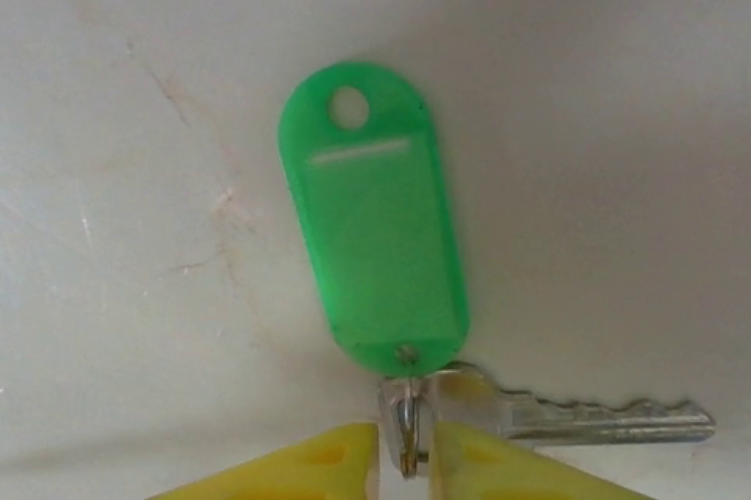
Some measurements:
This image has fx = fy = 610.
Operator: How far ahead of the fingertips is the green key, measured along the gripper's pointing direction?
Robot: 1.2 centimetres
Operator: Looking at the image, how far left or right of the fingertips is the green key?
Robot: left: 0.6 centimetres
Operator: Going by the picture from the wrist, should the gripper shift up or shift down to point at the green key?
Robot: up
